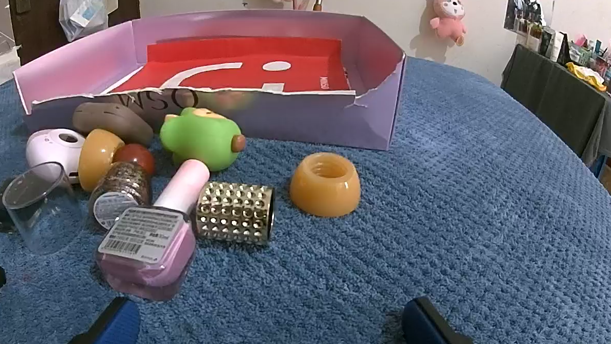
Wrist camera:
A grasp on the studded gold cylinder requires a jaw opening of about 1.3 inches.
The camera is separated from the pink polish bottle by 4.3 inches.
Measured from the camera, the lilac box is 7.3 inches away.
Comparing the green toy and the studded gold cylinder, the more distant object is the green toy.
